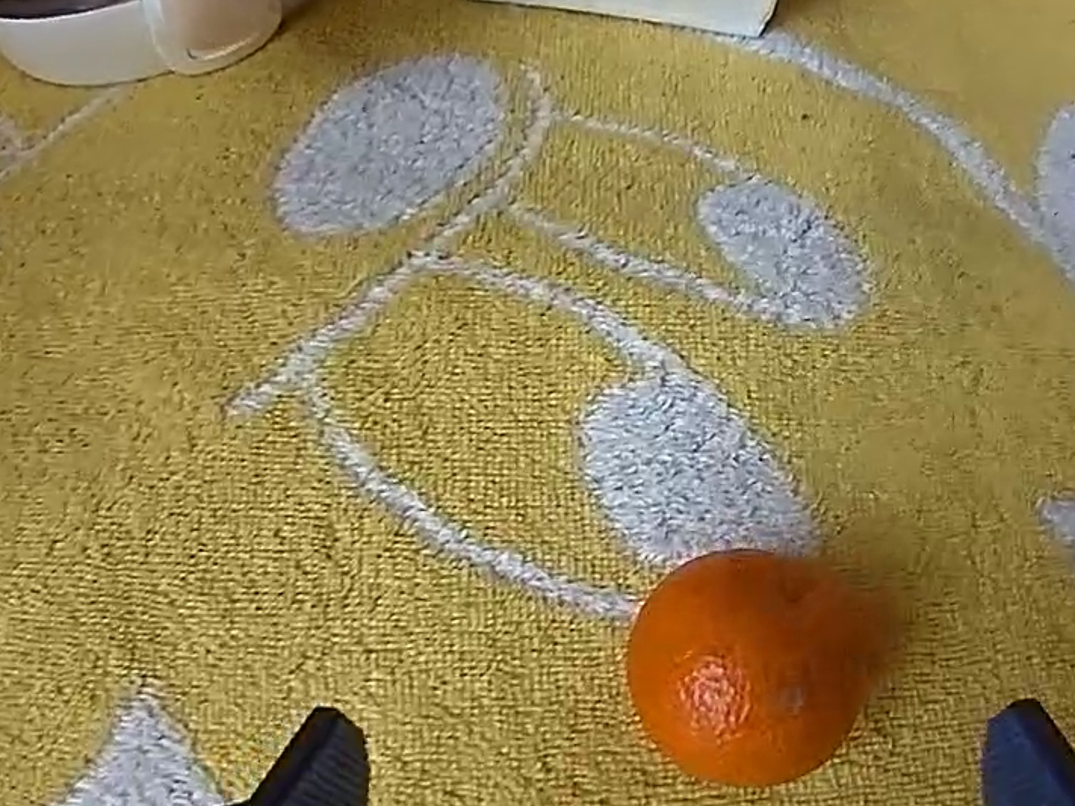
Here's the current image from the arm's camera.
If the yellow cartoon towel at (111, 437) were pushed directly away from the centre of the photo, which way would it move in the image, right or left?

left

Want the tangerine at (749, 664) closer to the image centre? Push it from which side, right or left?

right

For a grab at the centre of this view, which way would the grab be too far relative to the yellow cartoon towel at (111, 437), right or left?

right

